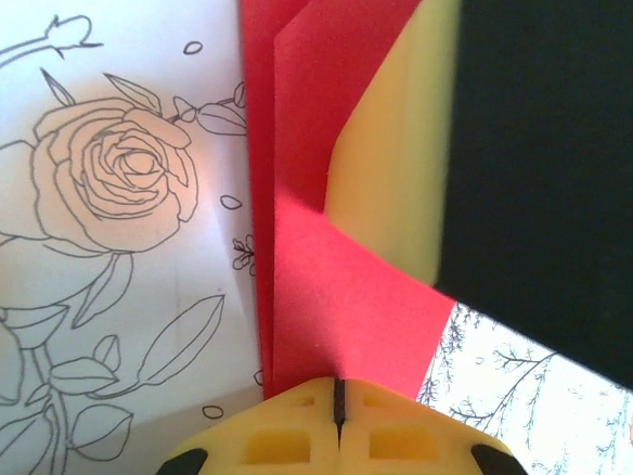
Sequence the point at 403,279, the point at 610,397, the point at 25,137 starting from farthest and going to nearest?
the point at 610,397
the point at 403,279
the point at 25,137

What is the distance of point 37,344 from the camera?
0.063 m

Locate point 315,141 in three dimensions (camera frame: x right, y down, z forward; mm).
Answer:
(0, -20, 89)

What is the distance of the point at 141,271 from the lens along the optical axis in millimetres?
73

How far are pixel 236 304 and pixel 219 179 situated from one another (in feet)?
0.082

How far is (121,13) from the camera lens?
0.241 ft

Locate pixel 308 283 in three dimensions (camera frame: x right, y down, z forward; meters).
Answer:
(-0.002, 0.010, 0.089)

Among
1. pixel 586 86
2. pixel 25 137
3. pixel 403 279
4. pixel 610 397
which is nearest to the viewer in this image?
pixel 586 86

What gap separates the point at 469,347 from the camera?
0.139 meters

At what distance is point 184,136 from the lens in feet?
0.261

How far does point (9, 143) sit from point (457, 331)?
0.124 m

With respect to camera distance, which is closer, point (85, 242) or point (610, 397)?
point (85, 242)

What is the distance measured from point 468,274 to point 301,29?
6.5 cm

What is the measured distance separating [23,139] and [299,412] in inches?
2.42

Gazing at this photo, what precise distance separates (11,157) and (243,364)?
53mm

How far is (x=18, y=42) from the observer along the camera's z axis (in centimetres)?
6.4

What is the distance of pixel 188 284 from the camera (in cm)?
7.9

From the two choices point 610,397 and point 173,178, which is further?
point 610,397

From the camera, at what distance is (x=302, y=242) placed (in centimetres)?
8.8

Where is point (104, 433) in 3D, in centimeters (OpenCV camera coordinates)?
(-3.4, 3.2, 6.8)

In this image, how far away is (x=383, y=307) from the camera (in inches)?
4.05

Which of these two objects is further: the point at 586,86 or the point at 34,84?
the point at 34,84

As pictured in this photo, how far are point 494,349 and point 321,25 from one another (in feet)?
0.402
